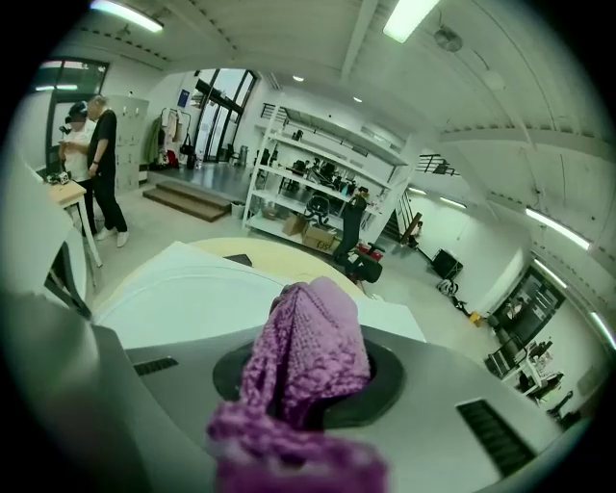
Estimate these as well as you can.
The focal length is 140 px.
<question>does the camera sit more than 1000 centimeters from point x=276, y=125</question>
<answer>No.</answer>
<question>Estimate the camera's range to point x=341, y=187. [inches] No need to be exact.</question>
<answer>Point x=341, y=187 appears at a camera distance of 93 inches.</answer>
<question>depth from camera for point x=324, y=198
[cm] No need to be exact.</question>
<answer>The distance from the camera to point x=324, y=198 is 216 centimeters.</answer>
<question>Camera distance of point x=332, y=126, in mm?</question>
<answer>Point x=332, y=126 lies at roughly 1600 millimeters from the camera.</answer>
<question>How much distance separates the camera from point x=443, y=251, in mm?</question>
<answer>The range from the camera to point x=443, y=251 is 3681 millimeters.</answer>
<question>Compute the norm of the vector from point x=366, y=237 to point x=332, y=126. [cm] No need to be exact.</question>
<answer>The straight-line distance between point x=366, y=237 and point x=332, y=126 is 177 centimeters.</answer>
